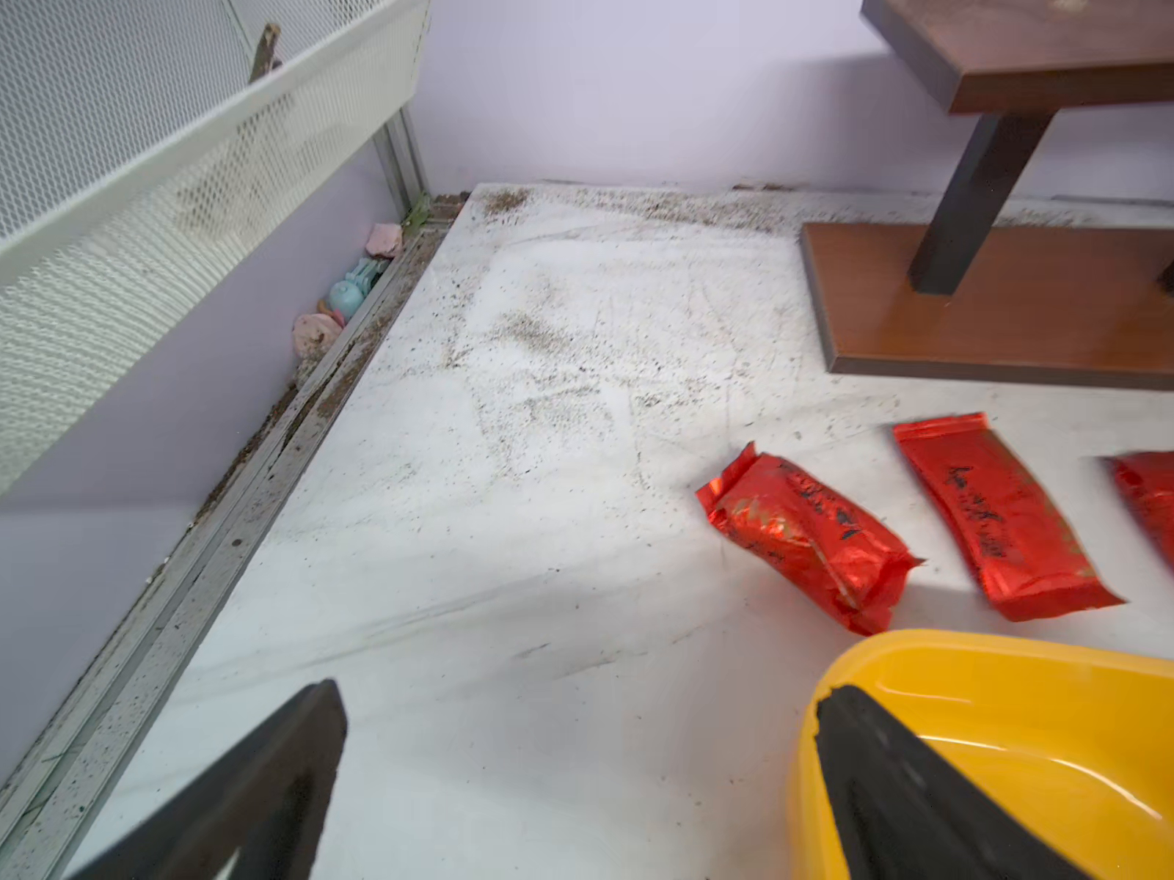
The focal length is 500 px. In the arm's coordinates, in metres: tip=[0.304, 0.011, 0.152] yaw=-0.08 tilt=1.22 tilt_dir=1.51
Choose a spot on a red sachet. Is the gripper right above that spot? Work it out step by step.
Red sachet: pixel (772, 508)
Spot straight below the gripper: (606, 820)
Offset right in the picture: about 0.083 m
Offset up in the picture: about 0.107 m
Picture right, in the arm's axes = (cos(yaw), sin(yaw)) = (cos(-0.08), sin(-0.08)) = (0.997, -0.080)
Picture up, in the arm's axes = (-sin(yaw), cos(yaw)) = (0.080, 0.997)
Move = offset right * picture right + offset up * picture up = 0.083 * (0.997, -0.080) + 0.107 * (0.080, 0.997) = (0.091, 0.100) m
New position = tip + move = (0.304, 0.011) + (0.091, 0.100) = (0.395, 0.111) m
Length of the move = sqrt(0.091^2 + 0.100^2) = 0.135 m
Lined up (within 0.02 m)? 0.135 >= 0.02, so no
